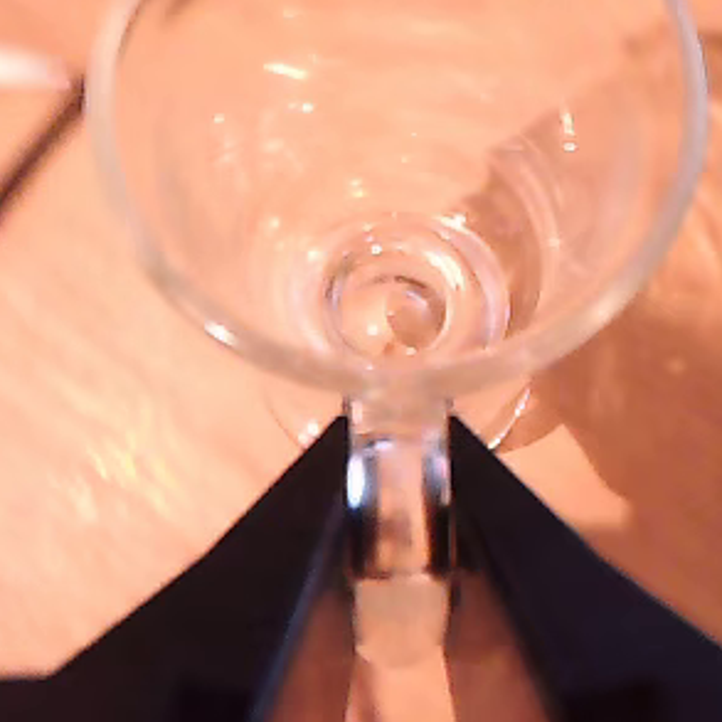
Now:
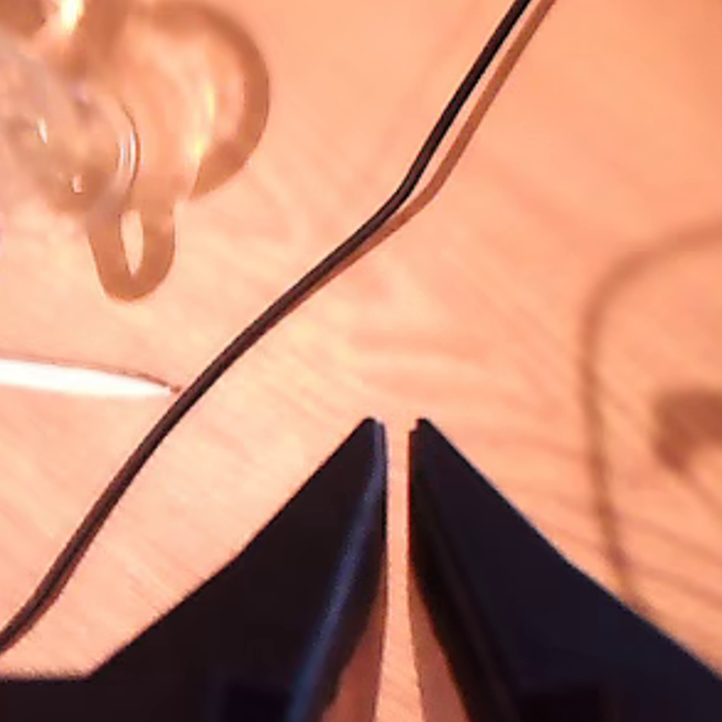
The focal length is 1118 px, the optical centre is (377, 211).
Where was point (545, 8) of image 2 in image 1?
out of view
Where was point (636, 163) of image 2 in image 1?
out of view
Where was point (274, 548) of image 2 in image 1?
on the gripper
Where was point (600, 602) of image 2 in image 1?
on the gripper
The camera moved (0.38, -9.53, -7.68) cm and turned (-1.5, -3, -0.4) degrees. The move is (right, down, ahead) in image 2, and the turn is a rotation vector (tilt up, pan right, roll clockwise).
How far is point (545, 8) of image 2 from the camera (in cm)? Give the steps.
In image 1: out of view, so can't triangulate
Depth by eye ≈ 34.2 cm
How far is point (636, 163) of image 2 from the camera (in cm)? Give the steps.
In image 1: out of view, so can't triangulate
Depth by eye ≈ 33.3 cm
